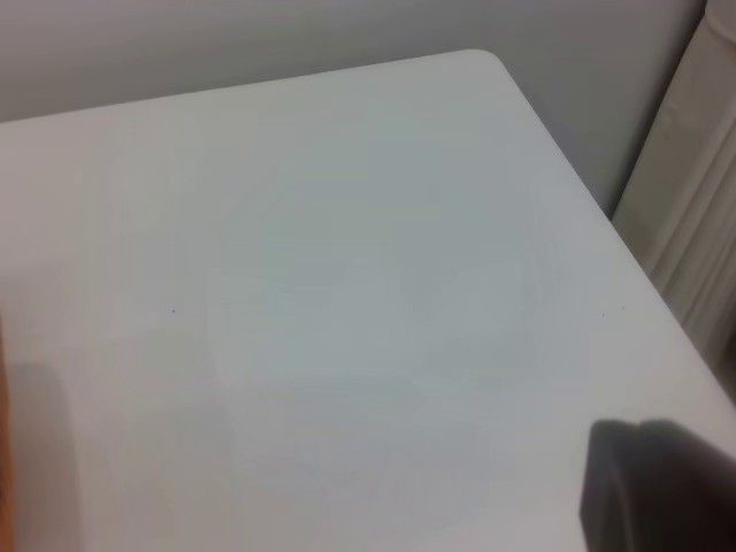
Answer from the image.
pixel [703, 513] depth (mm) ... 93
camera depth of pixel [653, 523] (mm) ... 89
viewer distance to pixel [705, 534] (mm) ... 87
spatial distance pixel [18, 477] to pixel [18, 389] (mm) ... 62
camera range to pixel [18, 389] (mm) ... 445
